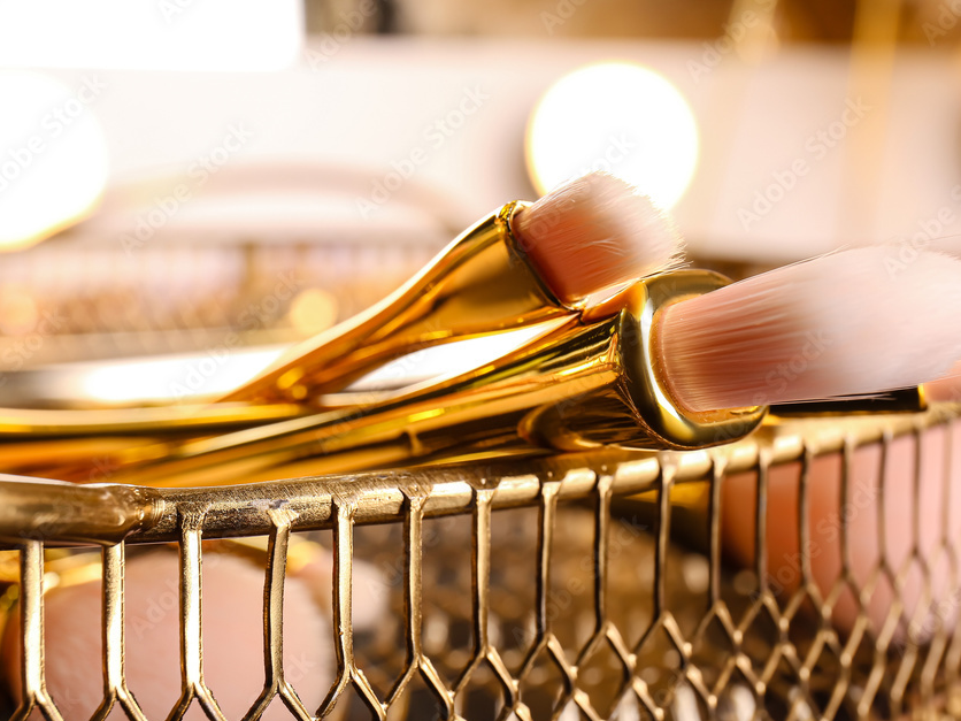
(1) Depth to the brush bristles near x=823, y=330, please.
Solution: Roughly 10.2 cm from the viewpoint.
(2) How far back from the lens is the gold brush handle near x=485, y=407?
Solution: Depth: 12.0 cm.
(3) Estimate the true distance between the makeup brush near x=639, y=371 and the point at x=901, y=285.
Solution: Best guess: 2.6 cm.
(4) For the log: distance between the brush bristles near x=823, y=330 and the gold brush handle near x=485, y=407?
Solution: Estimated: 3.7 cm.
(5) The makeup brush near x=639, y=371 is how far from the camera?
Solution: It's roughly 10.5 cm from the lens.
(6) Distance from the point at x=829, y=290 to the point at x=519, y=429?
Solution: About 3.6 cm.
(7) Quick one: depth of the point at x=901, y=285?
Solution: Looks like 10.3 cm.
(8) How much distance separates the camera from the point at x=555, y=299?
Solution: The camera is 12.0 cm from the point at x=555, y=299.
